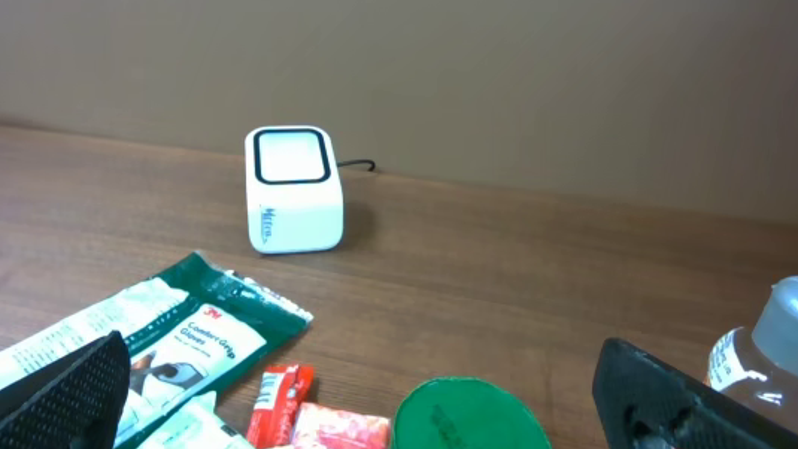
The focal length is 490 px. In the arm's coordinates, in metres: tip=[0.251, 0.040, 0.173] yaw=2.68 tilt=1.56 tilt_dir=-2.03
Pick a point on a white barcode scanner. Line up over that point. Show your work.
White barcode scanner: at (296, 197)
Going straight down, the gripper lands: below the image
Offset right in the image ≈ -0.055 m
Offset up in the image ≈ 0.327 m
Image right, in the arm's axes = (cos(yaw), sin(yaw)) = (cos(2.68), sin(2.68)) = (-0.895, 0.445)
Image up, in the arm's axes = (-sin(yaw), cos(yaw)) = (-0.445, -0.895)
Move = offset right × image right + offset up × image up = -0.055 × (-0.895, 0.445) + 0.327 × (-0.445, -0.895) = (-0.096, -0.317) m
Goal = tip + move = (0.251, 0.040) + (-0.096, -0.317) = (0.155, -0.277) m
Distance to move = √((-0.096)² + (-0.317)²) = 0.331 m
Lined up already (within 0.02 m)? 0.331 ≥ 0.02, so no
